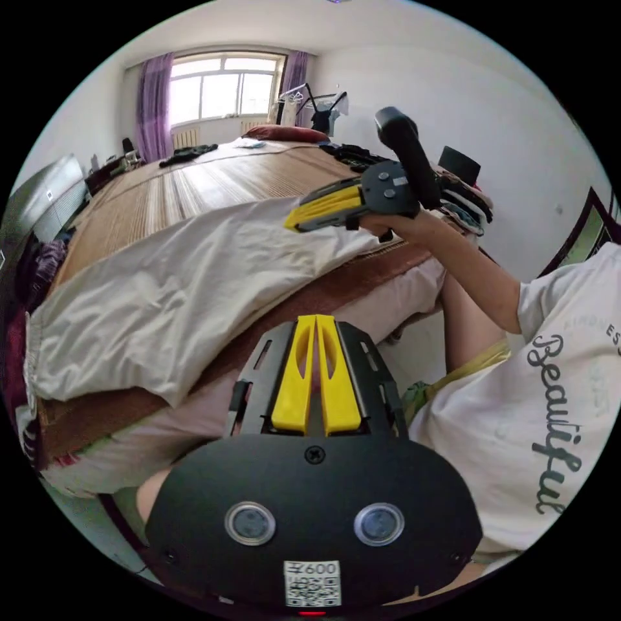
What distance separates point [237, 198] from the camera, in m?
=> 0.635 meters
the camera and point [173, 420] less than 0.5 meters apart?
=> Yep
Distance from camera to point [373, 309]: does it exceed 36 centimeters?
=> Yep
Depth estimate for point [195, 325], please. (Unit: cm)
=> 29.8 centimeters
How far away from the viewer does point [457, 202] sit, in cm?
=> 78.1 centimeters
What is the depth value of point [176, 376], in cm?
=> 24.4 centimeters
